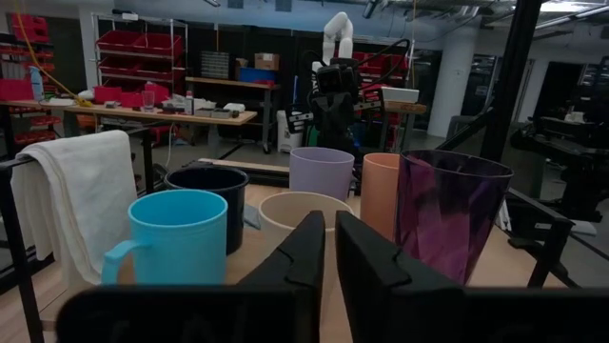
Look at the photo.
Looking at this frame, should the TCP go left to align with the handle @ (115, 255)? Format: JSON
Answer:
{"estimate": true}
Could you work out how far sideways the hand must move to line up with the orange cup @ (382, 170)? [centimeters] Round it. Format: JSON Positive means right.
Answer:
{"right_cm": 7}
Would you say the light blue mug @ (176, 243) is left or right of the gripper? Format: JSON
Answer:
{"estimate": "left"}
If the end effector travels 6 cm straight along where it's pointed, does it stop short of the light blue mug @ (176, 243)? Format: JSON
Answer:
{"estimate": true}
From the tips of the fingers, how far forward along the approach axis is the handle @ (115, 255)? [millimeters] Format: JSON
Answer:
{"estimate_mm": 97}
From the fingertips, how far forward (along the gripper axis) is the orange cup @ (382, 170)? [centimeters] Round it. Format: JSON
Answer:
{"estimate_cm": 23}
